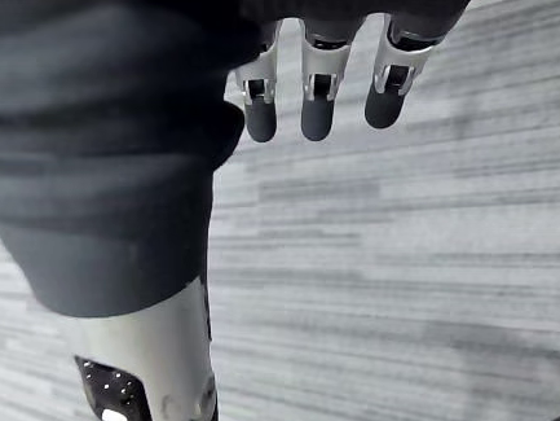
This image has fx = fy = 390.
What is the distance between the camera and point [479, 389], in centimeters? Reply in plain English.
=> 52.1 cm, roughly.
Distance of point [87, 92] from the lens, in centimeters? Reply in plain English.
=> That's 4.3 cm.
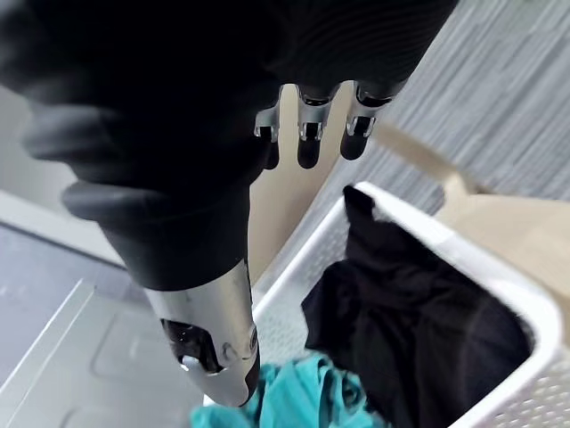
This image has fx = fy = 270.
What is the distance between the camera and point [346, 269], in centimeters? Reply in plain English.
=> 32.9 cm, roughly.
Distance of point [535, 311] from the lens, in centimeters? Reply in plain English.
=> That's 16.1 cm.
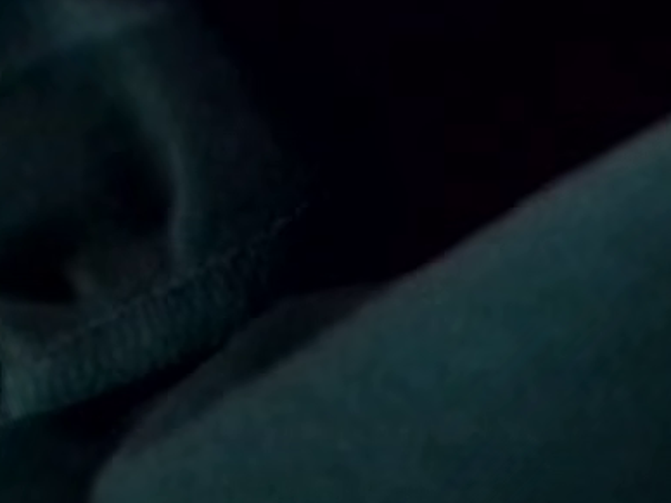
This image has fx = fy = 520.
What is the distance between the camera and point [443, 299], in centimeters? Reply in plain English.
=> 5.1 cm, roughly.
Distance of point [379, 337] from the lens, in centimeters? Reply in plain English.
=> That's 5.3 cm.
